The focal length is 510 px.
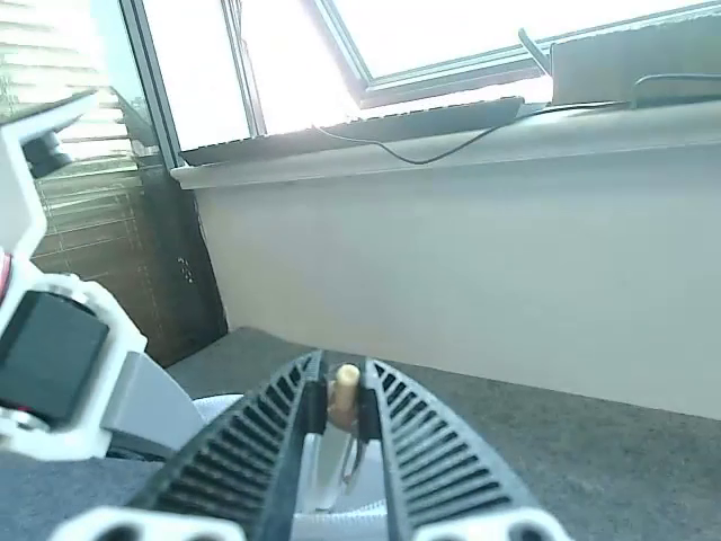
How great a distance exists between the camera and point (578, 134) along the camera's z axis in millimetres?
399

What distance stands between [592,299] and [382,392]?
0.41m

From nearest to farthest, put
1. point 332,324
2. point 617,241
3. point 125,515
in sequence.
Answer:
point 125,515 → point 617,241 → point 332,324

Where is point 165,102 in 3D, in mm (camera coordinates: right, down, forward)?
(-312, -253, 761)

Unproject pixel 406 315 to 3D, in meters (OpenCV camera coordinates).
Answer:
(0.038, 0.052, 0.605)

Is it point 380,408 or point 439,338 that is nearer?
point 380,408

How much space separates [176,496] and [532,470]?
1.315 feet

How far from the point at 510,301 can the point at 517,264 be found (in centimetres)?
4.2

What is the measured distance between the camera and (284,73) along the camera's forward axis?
2.881 feet

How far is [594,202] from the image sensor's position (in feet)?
1.44

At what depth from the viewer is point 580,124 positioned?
0.40m

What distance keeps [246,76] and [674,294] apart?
726mm

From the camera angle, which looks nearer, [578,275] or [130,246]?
[578,275]

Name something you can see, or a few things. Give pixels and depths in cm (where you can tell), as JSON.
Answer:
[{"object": "bright window", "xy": [451, 34]}, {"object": "pale wall", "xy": [507, 272], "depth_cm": 51.1}]

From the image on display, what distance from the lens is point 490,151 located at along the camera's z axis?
0.44m

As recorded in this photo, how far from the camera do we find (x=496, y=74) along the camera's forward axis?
2.707 ft

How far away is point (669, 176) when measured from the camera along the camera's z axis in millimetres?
402

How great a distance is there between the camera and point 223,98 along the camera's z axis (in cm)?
84.1
